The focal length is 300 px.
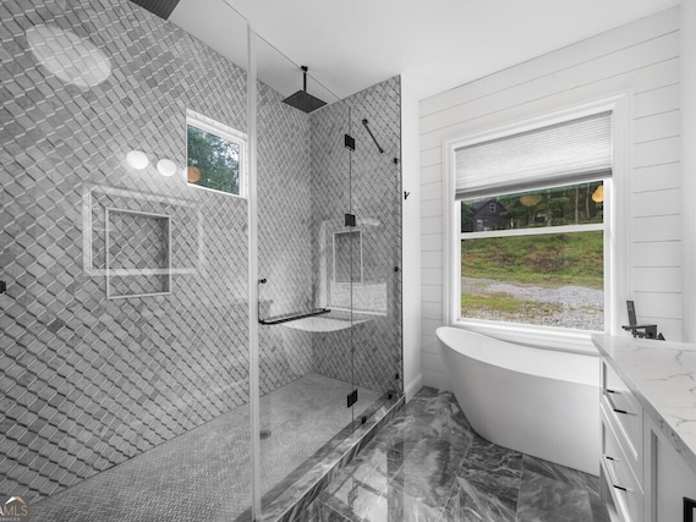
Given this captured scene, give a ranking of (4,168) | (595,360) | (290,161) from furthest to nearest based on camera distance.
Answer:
(595,360) > (290,161) > (4,168)

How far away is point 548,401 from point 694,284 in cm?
108

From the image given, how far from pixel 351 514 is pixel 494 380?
3.68ft

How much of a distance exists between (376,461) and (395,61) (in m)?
2.90

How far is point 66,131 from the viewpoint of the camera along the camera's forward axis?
1.07m

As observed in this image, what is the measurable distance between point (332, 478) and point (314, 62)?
111 inches

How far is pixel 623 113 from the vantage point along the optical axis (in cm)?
211

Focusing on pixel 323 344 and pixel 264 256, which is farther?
pixel 323 344

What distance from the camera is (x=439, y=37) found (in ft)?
7.07

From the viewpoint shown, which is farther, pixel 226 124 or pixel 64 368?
pixel 226 124

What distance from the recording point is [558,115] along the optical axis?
2.36 m

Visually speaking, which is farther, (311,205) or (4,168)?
(311,205)

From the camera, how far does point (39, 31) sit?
1002 millimetres

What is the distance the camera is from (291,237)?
5.83ft

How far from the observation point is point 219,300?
1.46 meters

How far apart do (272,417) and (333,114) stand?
2.04 meters

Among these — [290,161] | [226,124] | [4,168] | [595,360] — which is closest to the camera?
[4,168]

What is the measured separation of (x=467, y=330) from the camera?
8.85ft

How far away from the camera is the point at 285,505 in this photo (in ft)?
4.63

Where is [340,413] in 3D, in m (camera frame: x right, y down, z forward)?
(-0.06, 1.06, 2.07)

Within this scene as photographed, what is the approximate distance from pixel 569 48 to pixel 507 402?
2.63 metres

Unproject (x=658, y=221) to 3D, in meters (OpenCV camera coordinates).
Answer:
(2.04, -0.26, 2.01)

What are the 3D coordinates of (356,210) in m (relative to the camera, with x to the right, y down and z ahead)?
(0.06, -0.39, 2.32)
